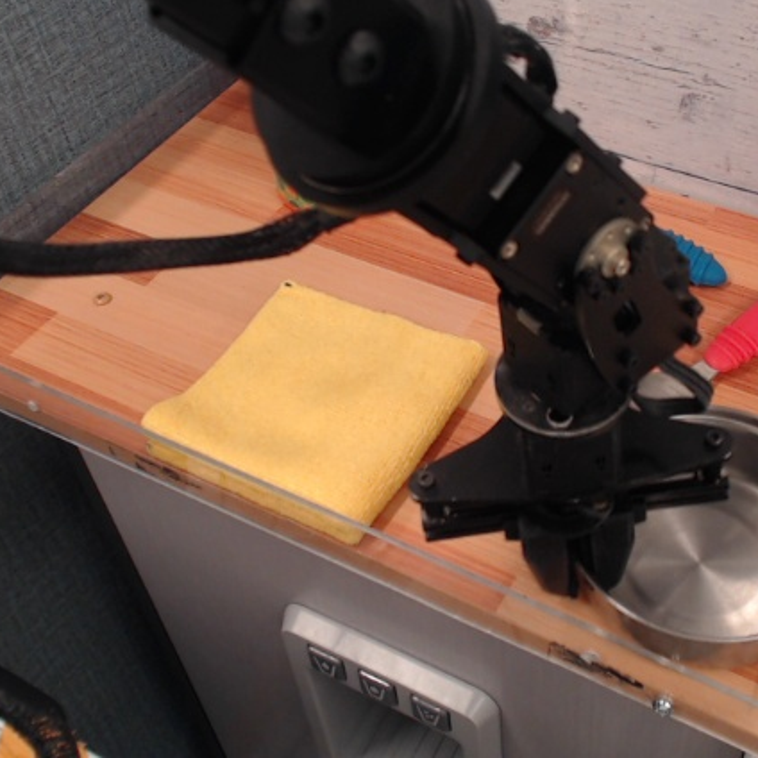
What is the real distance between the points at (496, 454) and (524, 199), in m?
0.138
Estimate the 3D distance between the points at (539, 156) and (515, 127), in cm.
1.2
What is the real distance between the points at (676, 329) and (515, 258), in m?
0.076
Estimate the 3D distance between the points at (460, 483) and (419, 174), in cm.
17.2
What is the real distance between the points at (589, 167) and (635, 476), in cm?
13.7
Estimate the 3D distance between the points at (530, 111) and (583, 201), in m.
0.027
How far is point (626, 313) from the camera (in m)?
0.283
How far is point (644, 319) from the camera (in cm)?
27.5
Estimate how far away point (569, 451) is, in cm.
32.0
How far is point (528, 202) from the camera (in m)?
0.225
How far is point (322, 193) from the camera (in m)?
0.193
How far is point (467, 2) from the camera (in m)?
0.188
